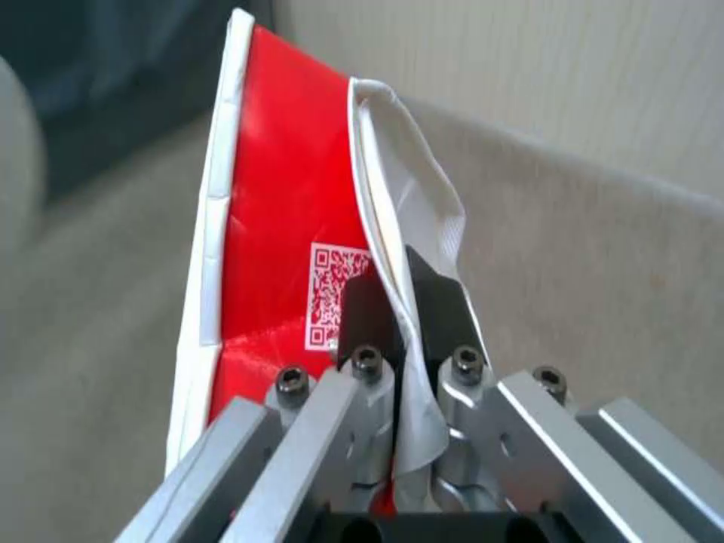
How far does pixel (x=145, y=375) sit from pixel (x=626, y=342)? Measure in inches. 22.8 inches
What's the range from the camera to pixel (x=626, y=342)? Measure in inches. 17.2 inches
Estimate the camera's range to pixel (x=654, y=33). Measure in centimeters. 49.5 centimeters
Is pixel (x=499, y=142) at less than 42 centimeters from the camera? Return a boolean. false
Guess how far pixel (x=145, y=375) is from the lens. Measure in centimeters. 44.4 centimeters
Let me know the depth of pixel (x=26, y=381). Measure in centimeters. 44.5 centimeters
